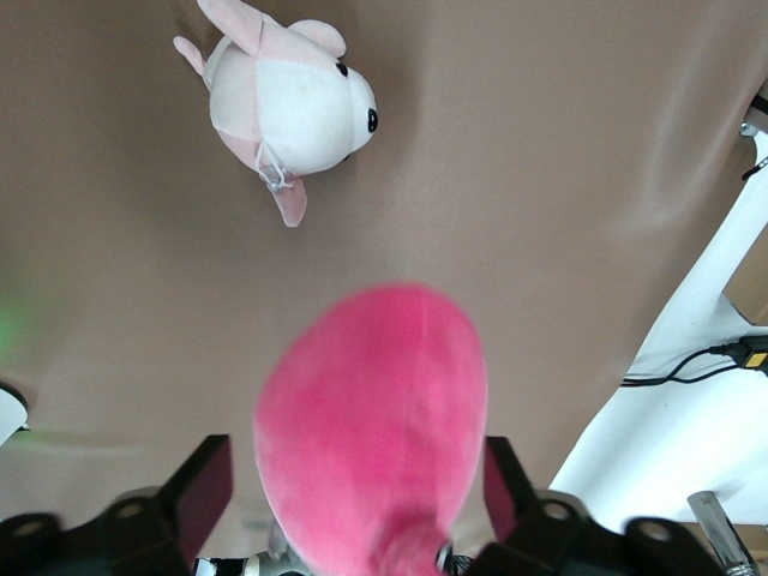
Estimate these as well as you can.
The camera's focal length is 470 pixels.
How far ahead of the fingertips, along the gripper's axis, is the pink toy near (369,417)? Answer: 1.8 centimeters
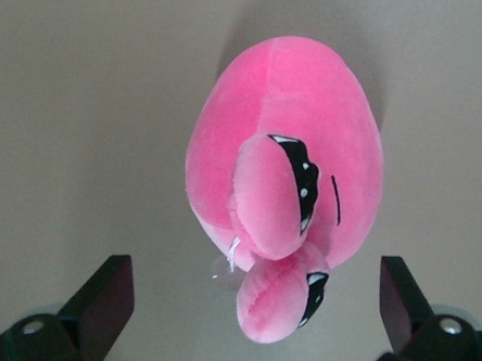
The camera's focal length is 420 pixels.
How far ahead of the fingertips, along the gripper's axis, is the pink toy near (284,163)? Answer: 3.9 centimeters
